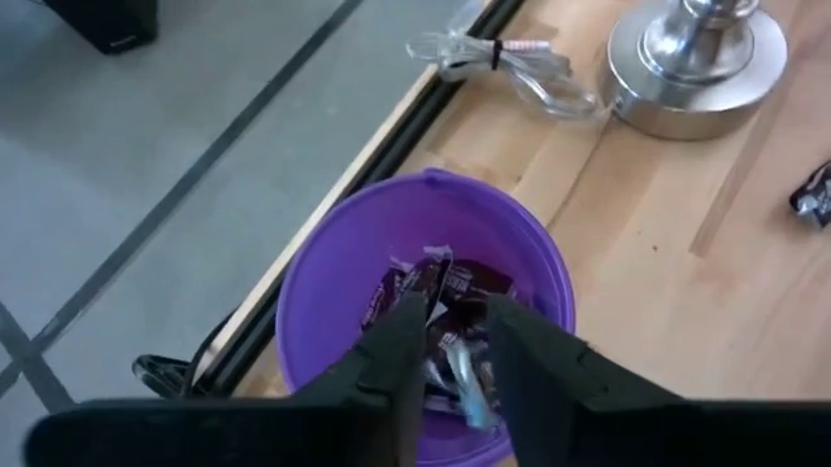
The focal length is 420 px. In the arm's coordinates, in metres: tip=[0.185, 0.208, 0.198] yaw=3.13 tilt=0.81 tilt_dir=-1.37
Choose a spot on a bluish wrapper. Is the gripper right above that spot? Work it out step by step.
Bluish wrapper: at (465, 380)
Going straight down, the gripper lands at: (498, 386)
Gap right in the picture: about -0.016 m
Gap up in the picture: about -0.002 m
Picture right, in the arm's axes = (cos(yaw), sin(yaw)) = (cos(3.13), sin(3.13)) = (-1.000, 0.012)
Picture up, in the arm's axes = (-sin(yaw), cos(yaw)) = (-0.012, -1.000)
Move = gap right * picture right + gap up * picture up = -0.016 * (-1.000, 0.012) + (-0.002) * (-0.012, -1.000) = (0.016, 0.002) m
Goal = tip + move = (0.185, 0.208) + (0.016, 0.002) = (0.201, 0.210) m
Length of the move = sqrt(0.016^2 + 0.002^2) = 0.016 m
Lined up (within 0.02 m)? 0.016 < 0.02, so yes
